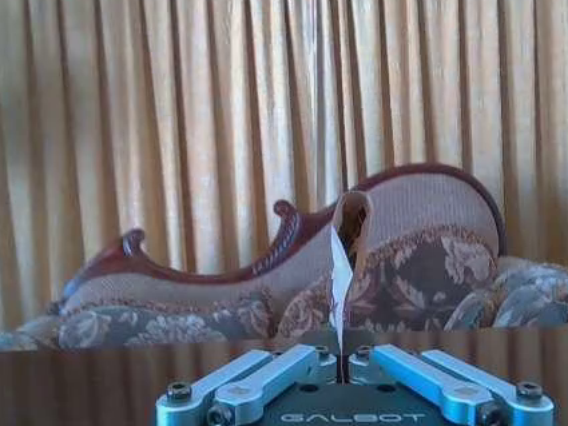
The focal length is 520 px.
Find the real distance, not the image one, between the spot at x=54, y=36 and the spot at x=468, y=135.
about 78.4 inches

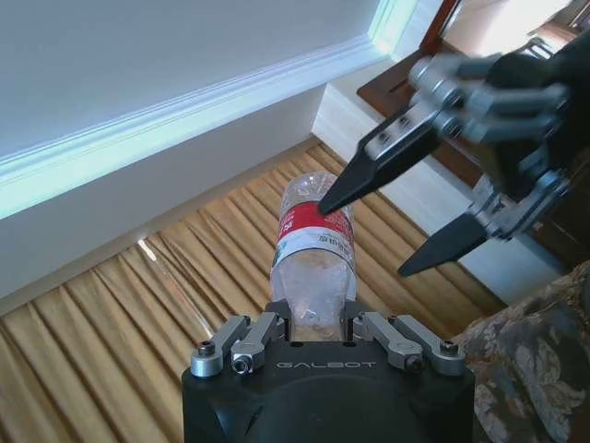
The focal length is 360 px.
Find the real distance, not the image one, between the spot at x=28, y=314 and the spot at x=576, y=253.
about 112.9 inches

